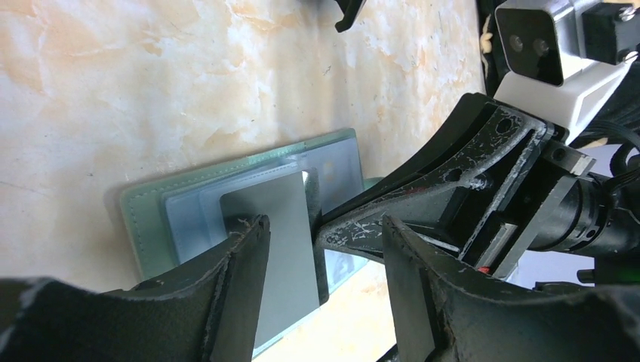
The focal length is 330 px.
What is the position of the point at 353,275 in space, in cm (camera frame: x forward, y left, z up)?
(24.4, -2.1, -7.1)

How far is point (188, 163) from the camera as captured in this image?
145mm

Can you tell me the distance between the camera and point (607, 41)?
0.464 feet

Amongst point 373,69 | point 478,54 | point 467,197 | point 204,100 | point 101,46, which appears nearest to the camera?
point 101,46

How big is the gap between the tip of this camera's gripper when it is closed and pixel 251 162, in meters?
0.05

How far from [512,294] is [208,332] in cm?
6.4

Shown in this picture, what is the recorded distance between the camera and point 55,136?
109 millimetres

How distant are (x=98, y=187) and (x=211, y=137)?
0.168 ft

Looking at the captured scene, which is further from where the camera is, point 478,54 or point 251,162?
point 478,54

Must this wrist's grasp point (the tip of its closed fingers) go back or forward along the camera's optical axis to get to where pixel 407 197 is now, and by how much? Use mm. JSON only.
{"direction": "forward", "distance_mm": 21}

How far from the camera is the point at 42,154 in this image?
4.19 inches

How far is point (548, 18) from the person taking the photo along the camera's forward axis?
14.5cm

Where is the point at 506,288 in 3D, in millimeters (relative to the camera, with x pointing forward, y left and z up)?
(69, -39, -23)

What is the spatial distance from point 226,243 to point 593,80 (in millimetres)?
181

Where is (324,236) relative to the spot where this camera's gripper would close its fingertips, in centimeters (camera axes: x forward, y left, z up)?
(2.8, 0.1, -1.1)

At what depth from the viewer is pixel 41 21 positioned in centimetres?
10.6

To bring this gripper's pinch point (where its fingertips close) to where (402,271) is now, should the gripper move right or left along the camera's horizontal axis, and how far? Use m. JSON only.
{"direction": "right", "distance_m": 0.026}

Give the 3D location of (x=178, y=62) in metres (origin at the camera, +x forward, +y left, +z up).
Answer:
(0.141, 0.064, 0.052)

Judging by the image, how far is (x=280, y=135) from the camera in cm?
18.7

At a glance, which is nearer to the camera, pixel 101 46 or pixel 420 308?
pixel 420 308

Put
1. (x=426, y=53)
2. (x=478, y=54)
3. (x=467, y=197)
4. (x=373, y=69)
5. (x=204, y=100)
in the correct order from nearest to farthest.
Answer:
(x=204, y=100), (x=467, y=197), (x=373, y=69), (x=426, y=53), (x=478, y=54)

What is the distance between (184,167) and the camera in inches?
5.65

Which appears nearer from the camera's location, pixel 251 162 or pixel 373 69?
pixel 251 162

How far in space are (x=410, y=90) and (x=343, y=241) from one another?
0.652ft

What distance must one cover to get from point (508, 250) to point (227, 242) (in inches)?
5.60

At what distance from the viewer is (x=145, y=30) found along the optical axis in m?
0.13

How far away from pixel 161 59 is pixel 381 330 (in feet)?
0.84
